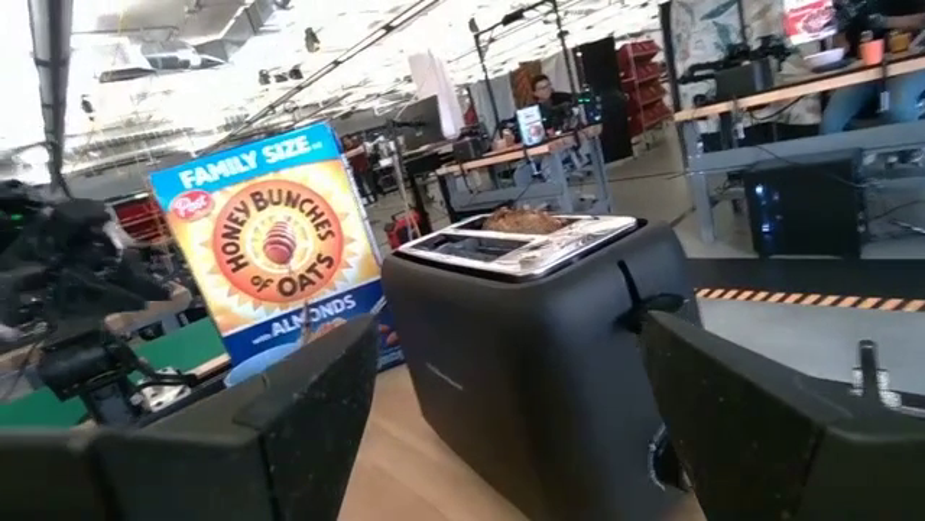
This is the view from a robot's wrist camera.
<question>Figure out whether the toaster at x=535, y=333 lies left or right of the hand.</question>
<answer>Right</answer>
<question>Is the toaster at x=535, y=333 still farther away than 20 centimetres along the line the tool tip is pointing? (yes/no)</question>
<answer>No</answer>
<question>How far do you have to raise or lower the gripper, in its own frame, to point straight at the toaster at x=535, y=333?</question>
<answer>6.6 centimetres down</answer>
